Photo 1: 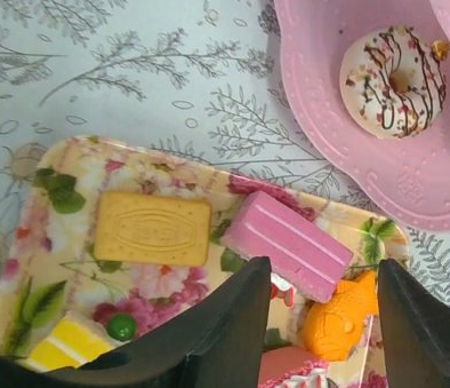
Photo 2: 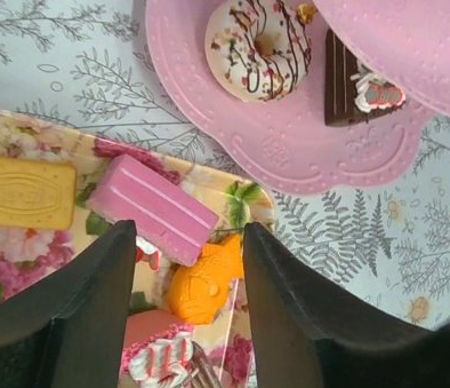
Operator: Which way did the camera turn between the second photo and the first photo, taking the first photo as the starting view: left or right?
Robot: Right
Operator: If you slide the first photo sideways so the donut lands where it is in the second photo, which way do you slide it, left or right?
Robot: Left
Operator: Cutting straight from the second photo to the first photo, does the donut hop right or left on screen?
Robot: Right
